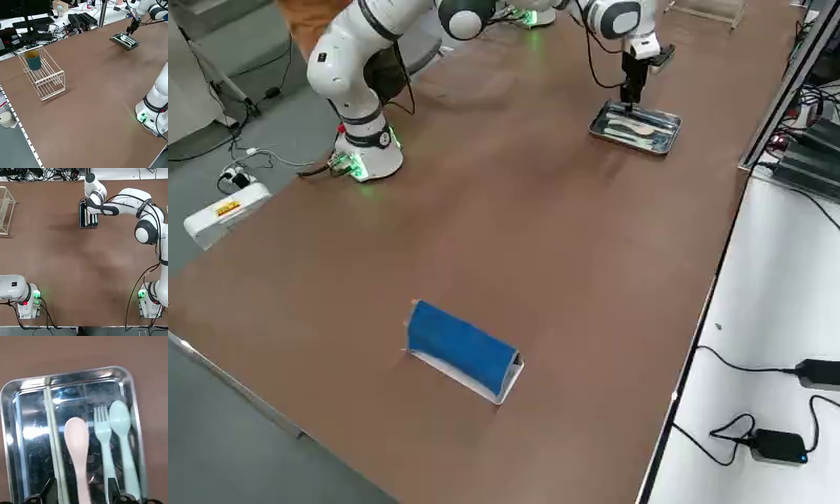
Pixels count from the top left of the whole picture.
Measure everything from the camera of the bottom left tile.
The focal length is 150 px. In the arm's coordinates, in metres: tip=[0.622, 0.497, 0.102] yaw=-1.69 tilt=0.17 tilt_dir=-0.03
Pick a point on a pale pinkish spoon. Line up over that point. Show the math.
Pale pinkish spoon: at (77, 441)
Where the gripper would land: (87, 466)
Offset right in the picture ≈ -0.015 m
Offset up in the picture ≈ 0.041 m
Picture right, in the arm's axes = (cos(yaw), sin(yaw)) = (cos(-1.69), sin(-1.69)) = (-0.119, -0.993)
Picture up, in the arm's axes = (-sin(yaw), cos(yaw)) = (0.993, -0.119)
Move = offset right × picture right + offset up × picture up = -0.015 × (-0.119, -0.993) + 0.041 × (0.993, -0.119) = (0.042, 0.010) m
Target = tip + move = (0.622, 0.497) + (0.042, 0.010) = (0.664, 0.507) m
Distance to move = √(0.042² + 0.010²) = 0.043 m
Lined up to begin with (within 0.02 m)? 0.043 ≥ 0.02, so no
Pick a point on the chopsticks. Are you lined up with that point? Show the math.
Chopsticks: at (54, 453)
Where the gripper would land: (87, 466)
Offset right in the picture ≈ -0.054 m
Offset up in the picture ≈ 0.022 m
Picture right, in the arm's axes = (cos(yaw), sin(yaw)) = (cos(-1.69), sin(-1.69)) = (-0.119, -0.993)
Picture up, in the arm's axes = (-sin(yaw), cos(yaw)) = (0.993, -0.119)
Move = offset right × picture right + offset up × picture up = -0.054 × (-0.119, -0.993) + 0.022 × (0.993, -0.119) = (0.028, 0.051) m
Target = tip + move = (0.622, 0.497) + (0.028, 0.051) = (0.650, 0.548) m
Distance to move = √(0.028² + 0.051²) = 0.058 m
Lined up (within 0.02 m)? 0.058 ≥ 0.02, so no
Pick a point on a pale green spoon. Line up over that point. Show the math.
Pale green spoon: at (120, 419)
Where the gripper would land: (87, 466)
Offset right in the picture ≈ 0.053 m
Offset up in the picture ≈ 0.075 m
Picture right, in the arm's axes = (cos(yaw), sin(yaw)) = (cos(-1.69), sin(-1.69)) = (-0.119, -0.993)
Picture up, in the arm's axes = (-sin(yaw), cos(yaw)) = (0.993, -0.119)
Move = offset right × picture right + offset up × picture up = 0.053 × (-0.119, -0.993) + 0.075 × (0.993, -0.119) = (0.068, -0.062) m
Target = tip + move = (0.622, 0.497) + (0.068, -0.062) = (0.690, 0.435) m
Distance to move = √(0.068² + (-0.062)²) = 0.092 m
Lined up to begin with (within 0.02 m)? 0.092 ≥ 0.02, so no
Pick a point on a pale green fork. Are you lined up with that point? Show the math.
Pale green fork: at (103, 430)
Where the gripper would land: (87, 466)
Offset right in the picture ≈ 0.026 m
Offset up in the picture ≈ 0.059 m
Picture right, in the arm's axes = (cos(yaw), sin(yaw)) = (cos(-1.69), sin(-1.69)) = (-0.119, -0.993)
Picture up, in the arm's axes = (-sin(yaw), cos(yaw)) = (0.993, -0.119)
Move = offset right × picture right + offset up × picture up = 0.026 × (-0.119, -0.993) + 0.059 × (0.993, -0.119) = (0.055, -0.033) m
Target = tip + move = (0.622, 0.497) + (0.055, -0.033) = (0.677, 0.464) m
Distance to move = √(0.055² + (-0.033)²) = 0.064 m
Lined up (within 0.02 m)? 0.064 ≥ 0.02, so no
